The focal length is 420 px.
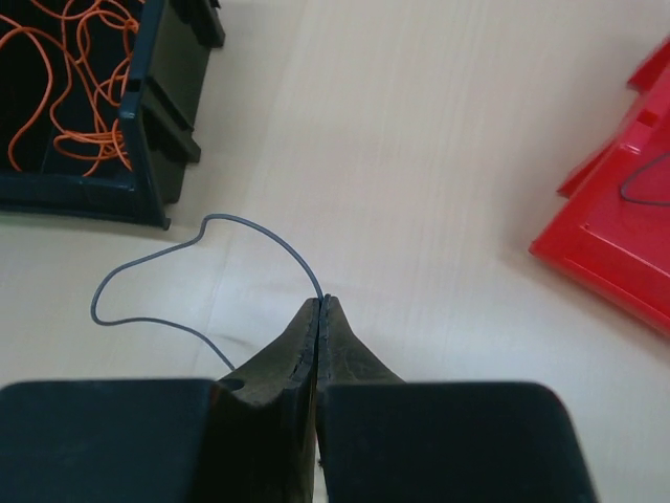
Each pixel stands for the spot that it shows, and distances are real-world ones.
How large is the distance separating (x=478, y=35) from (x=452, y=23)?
0.065 feet

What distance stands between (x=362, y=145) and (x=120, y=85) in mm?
169

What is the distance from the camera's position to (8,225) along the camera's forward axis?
10.52 inches

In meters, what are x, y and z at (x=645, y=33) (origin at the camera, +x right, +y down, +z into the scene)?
(0.203, -0.146, 0.270)

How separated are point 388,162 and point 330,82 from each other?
0.071 meters

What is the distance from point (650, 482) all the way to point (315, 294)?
0.652 ft

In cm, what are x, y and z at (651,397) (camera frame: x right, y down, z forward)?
(16.8, 7.6, 21.8)

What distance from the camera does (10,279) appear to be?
258 mm

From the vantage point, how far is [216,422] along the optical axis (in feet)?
0.113

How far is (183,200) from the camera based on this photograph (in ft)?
0.865

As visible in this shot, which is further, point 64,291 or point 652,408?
point 64,291

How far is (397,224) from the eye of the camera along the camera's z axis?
0.822 feet

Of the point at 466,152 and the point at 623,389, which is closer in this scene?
the point at 623,389

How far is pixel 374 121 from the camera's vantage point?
0.880 feet

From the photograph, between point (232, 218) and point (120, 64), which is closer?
point (232, 218)

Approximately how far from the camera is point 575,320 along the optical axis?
23.0cm

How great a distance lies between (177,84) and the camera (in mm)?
240
